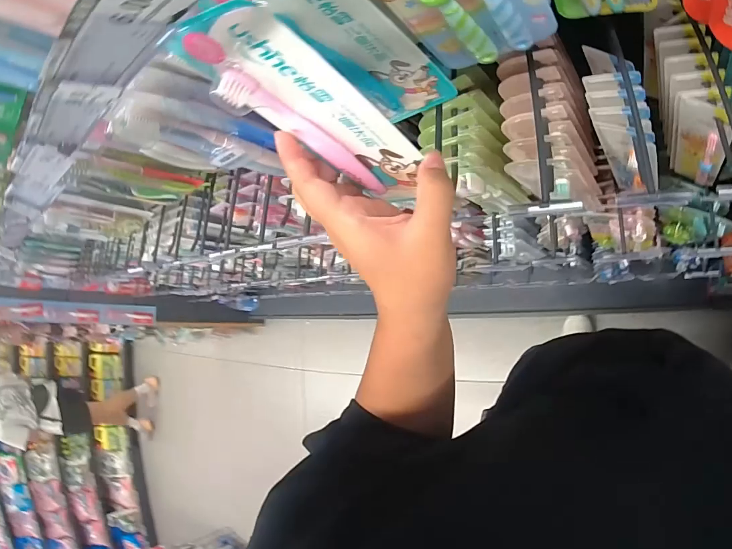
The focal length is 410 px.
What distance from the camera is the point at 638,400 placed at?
29.4 centimetres

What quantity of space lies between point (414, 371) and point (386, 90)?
0.679ft

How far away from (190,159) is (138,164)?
7.2 cm

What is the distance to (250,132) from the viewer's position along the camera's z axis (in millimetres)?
319

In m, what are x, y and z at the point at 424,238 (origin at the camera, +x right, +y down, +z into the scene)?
(0.032, -0.020, 0.224)

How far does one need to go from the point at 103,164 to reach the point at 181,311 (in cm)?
143.8

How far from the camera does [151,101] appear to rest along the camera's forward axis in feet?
0.809

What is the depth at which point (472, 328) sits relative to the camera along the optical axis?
122.7 cm

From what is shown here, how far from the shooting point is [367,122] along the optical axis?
213 millimetres

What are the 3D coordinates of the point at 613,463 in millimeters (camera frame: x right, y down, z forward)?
(220, 176, 298)

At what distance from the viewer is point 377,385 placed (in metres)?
0.295

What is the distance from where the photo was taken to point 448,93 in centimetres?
28.6

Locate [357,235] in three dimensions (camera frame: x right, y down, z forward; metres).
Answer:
(-0.005, -0.022, 0.233)

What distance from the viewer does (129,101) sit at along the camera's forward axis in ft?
0.773

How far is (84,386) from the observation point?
2.483 m

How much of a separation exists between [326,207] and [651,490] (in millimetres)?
381
